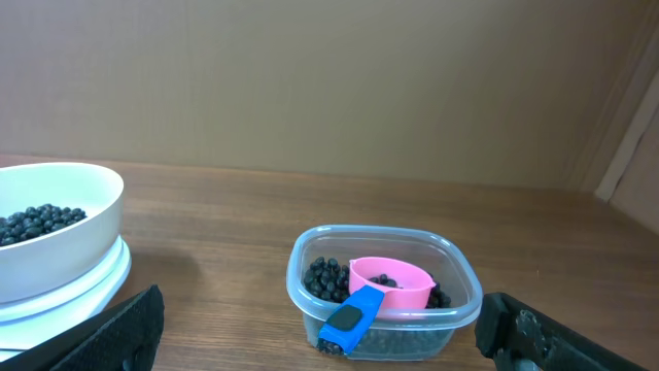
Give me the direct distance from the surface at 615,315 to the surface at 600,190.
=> 37.8 cm
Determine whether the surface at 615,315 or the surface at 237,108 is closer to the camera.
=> The surface at 615,315
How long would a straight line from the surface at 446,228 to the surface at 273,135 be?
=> 33.5 cm
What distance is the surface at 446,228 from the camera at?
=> 49.4 cm
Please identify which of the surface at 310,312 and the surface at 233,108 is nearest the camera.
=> The surface at 310,312
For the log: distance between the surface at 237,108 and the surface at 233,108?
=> 0.7 cm
